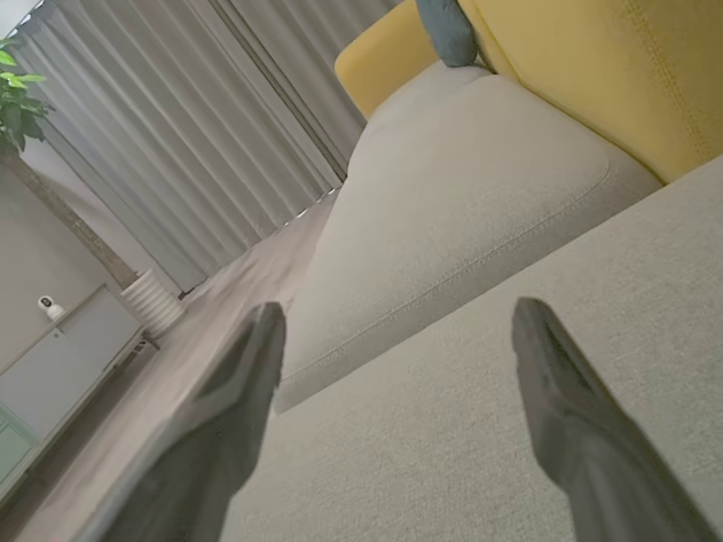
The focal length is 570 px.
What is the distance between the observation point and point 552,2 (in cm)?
65.5

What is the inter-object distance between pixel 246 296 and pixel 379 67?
1.335 metres

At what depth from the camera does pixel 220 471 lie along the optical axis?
0.078 m

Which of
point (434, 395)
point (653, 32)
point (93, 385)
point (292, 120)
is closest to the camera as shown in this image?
point (434, 395)

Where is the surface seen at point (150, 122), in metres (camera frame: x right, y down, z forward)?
(-1.441, -1.021, 3.946)

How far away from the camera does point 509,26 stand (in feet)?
3.606

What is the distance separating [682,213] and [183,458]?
1.293ft

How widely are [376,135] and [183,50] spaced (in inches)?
96.62

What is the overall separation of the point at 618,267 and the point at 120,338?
3148 mm

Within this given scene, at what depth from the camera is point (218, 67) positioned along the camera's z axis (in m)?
3.738

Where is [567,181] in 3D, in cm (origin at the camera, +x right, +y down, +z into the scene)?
(23.7, -10.3, 63.8)

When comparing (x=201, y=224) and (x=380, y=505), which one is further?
(x=201, y=224)

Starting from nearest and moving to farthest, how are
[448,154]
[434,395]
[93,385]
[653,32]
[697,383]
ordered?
[697,383] → [434,395] → [653,32] → [448,154] → [93,385]

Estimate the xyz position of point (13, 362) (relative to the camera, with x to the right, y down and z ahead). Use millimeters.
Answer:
(-1508, 399, 2503)

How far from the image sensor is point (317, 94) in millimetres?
3744

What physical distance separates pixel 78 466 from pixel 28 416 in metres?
0.310

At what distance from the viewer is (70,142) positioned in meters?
4.066

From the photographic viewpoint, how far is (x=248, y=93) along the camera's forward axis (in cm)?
377.9

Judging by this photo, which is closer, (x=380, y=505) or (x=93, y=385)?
(x=380, y=505)

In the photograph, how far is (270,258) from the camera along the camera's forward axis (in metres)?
3.375

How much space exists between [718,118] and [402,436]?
16.55 inches

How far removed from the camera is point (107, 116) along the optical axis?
13.000ft
